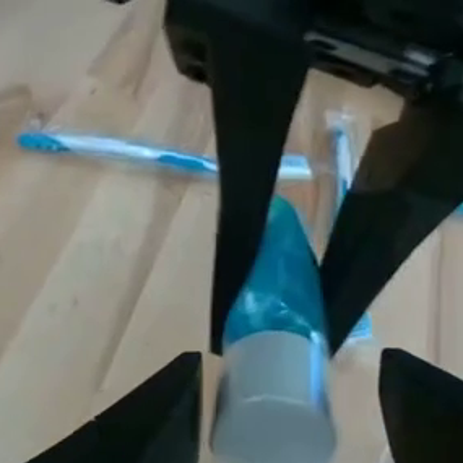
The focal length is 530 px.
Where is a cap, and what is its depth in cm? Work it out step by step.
Pixel: (272, 398)
Opposite edges: (216, 406), (328, 406)
Size in the image = 328 - 216 = 112 px
True size: about 2.0 cm
Distance = focal length * true size / size in the image = 530 * 2.0 / 112 = 9.5 cm
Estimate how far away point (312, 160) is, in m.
0.380
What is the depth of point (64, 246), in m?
0.278
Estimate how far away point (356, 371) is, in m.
0.311
